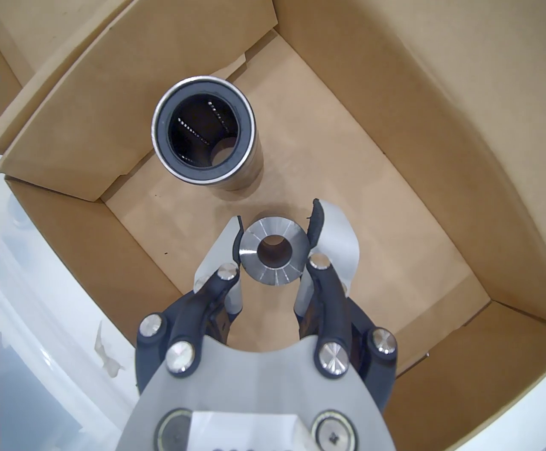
1. Camera distance of pixel <342, 191>? No need to be exact.
16 cm
2. Say the depth of pixel <344, 309>. No need to be exact.
7 cm
3. From the camera, how far is pixel <108, 309>? No need to be exact.
11 cm
4. How much distance separates the camera from pixel <298, 41>? No need to be exact.
14 cm
